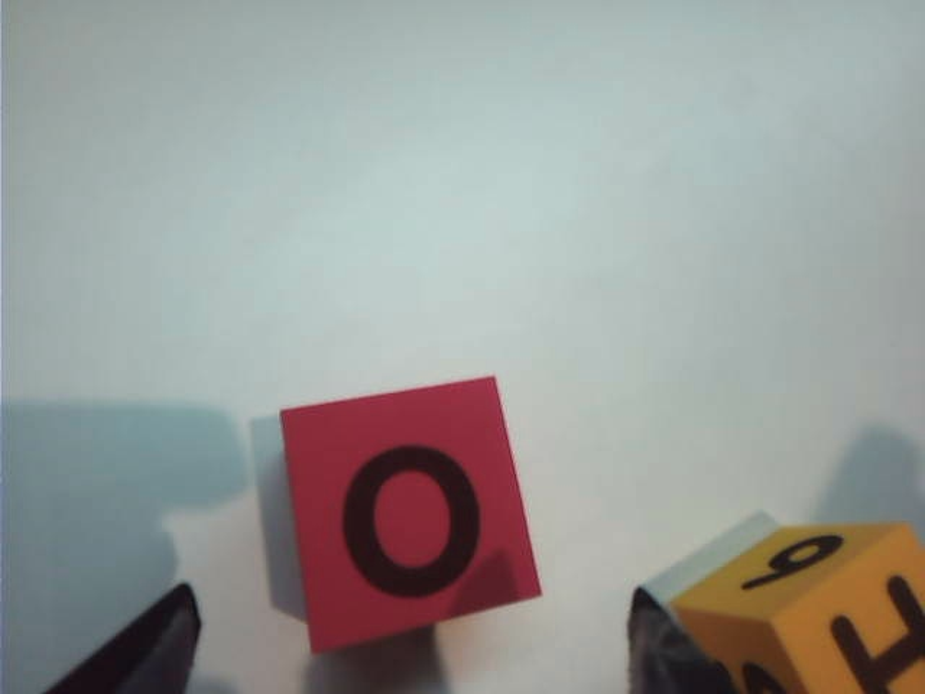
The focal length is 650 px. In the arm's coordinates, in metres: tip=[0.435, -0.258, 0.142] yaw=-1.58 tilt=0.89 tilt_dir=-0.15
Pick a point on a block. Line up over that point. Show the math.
Block: at (412, 535)
Spot straight below the gripper: (388, 608)
Offset right in the image: about 0.004 m
Offset up in the image: about 0.015 m
Image right, in the arm's axes = (cos(yaw), sin(yaw)) = (cos(-1.58), sin(-1.58)) = (-0.009, -1.000)
Image up, in the arm's axes = (-sin(yaw), cos(yaw)) = (1.000, -0.009)
Move = offset right * image right + offset up * image up = 0.004 * (-0.009, -1.000) + 0.015 * (1.000, -0.009) = (0.015, -0.004) m
New position = tip + move = (0.435, -0.258) + (0.015, -0.004) = (0.450, -0.262) m
Length of the move = sqrt(0.015^2 + (-0.004)^2) = 0.016 m
Lined up before moving (within 0.02 m)? 0.016 < 0.02, so yes
